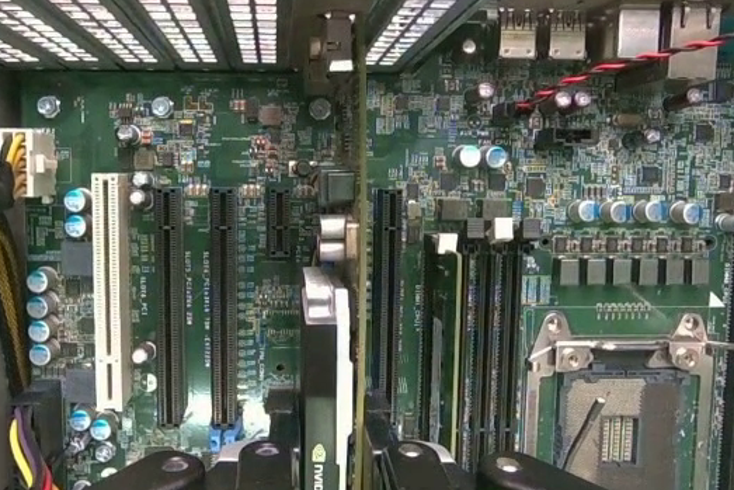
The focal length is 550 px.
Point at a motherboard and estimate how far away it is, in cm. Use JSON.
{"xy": [553, 246], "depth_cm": 21.5}
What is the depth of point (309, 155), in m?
0.210
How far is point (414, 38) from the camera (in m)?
0.160
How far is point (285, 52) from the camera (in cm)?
17.9
